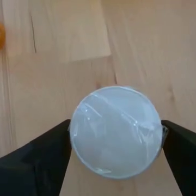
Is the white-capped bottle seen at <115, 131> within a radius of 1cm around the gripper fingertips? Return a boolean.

false

